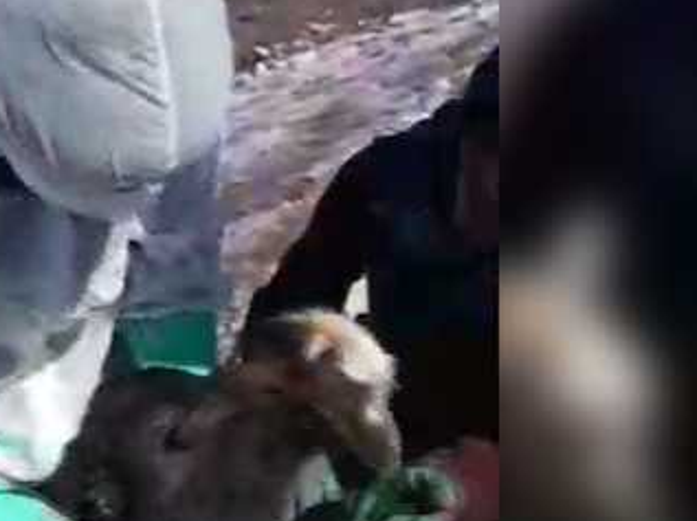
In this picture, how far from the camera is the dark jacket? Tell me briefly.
I'd say 3.29m.

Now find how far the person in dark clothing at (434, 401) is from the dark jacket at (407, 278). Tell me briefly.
That's roughly 0.13m.

